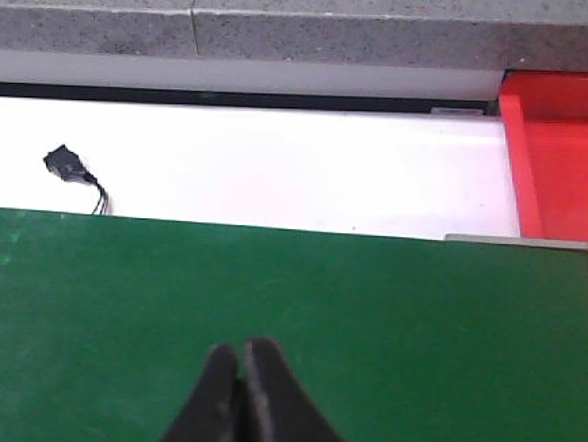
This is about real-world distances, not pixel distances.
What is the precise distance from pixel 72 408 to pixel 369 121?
1.048 feet

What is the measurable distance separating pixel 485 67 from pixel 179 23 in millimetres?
217

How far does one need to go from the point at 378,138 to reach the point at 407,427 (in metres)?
0.262

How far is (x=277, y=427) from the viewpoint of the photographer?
84 millimetres

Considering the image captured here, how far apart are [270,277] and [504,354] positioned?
0.119 m

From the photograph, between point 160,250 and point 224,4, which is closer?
point 160,250

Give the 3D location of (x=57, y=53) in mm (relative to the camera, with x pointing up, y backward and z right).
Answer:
(130, -507, -184)

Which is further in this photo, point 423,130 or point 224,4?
point 423,130

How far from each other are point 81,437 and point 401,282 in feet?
0.569

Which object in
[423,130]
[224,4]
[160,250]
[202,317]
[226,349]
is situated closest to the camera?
[226,349]

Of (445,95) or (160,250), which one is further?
(445,95)

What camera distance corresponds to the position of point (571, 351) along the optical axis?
330 millimetres

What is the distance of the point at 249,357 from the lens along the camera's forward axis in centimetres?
10.6

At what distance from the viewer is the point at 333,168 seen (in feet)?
1.631

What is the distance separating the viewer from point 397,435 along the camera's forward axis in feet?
0.993

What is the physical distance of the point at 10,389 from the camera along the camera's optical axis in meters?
0.313

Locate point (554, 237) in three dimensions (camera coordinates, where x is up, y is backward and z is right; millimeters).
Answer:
(-11, -455, 169)

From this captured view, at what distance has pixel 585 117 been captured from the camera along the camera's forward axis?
0.517m

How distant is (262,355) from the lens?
107mm

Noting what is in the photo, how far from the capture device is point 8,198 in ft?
1.572

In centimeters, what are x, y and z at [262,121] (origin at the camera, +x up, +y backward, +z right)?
(7.9, -52.8, -2.5)

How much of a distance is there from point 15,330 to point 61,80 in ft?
0.900

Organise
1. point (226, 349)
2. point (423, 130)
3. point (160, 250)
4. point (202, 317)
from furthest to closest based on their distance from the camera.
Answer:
1. point (423, 130)
2. point (160, 250)
3. point (202, 317)
4. point (226, 349)
